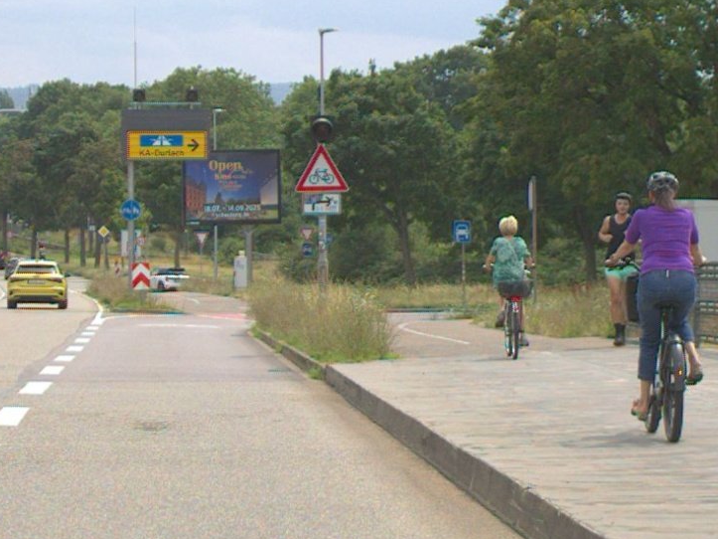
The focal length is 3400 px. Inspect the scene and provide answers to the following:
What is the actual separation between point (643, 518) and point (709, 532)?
0.78m

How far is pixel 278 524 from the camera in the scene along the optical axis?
60.8 feet

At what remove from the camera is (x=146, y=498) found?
20.1 metres

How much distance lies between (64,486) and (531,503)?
3274mm

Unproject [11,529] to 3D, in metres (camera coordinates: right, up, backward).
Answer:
(-1.83, -1.36, -17.90)

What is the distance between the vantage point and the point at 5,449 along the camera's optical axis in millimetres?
24124

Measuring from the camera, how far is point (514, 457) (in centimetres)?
2089

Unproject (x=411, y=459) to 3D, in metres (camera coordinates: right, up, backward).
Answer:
(0.37, -1.31, -23.71)

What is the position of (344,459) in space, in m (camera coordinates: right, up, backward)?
(-0.10, -1.31, -23.59)

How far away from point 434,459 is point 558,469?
4.10 meters

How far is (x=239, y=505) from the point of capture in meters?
19.7

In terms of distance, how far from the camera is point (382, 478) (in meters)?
21.9

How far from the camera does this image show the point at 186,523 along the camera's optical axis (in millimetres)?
18555

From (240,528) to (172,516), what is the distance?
0.73 m

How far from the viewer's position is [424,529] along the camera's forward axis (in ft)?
59.8

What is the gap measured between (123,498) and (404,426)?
26.0 feet

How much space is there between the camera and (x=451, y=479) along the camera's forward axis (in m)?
21.9
